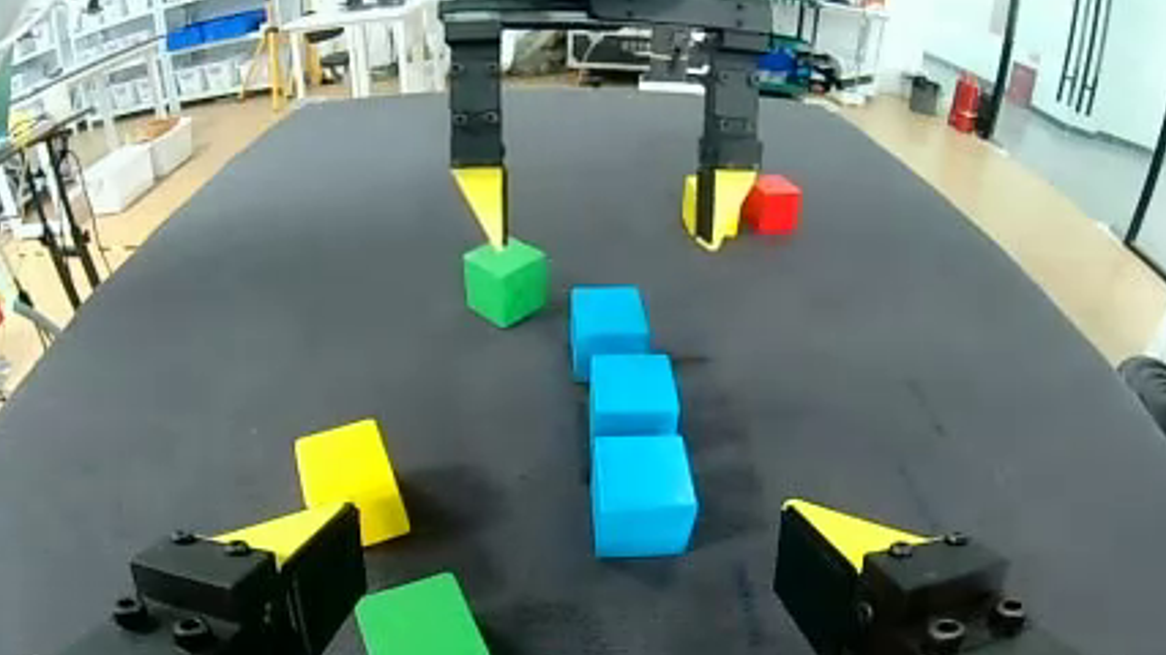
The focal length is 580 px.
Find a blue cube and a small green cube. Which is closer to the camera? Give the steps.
Blue cube: pixel (643, 489), depth ≈ 16.9 cm
Small green cube: pixel (503, 279), depth ≈ 26.5 cm
Compare the depths: 16.9 < 26.5
Closer to the camera: blue cube
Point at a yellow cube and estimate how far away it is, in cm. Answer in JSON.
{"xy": [345, 465], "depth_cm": 16.7}
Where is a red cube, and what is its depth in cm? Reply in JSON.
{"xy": [776, 203], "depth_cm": 36.3}
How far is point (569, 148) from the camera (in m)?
0.49
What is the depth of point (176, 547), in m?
0.06
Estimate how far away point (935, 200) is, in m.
0.45
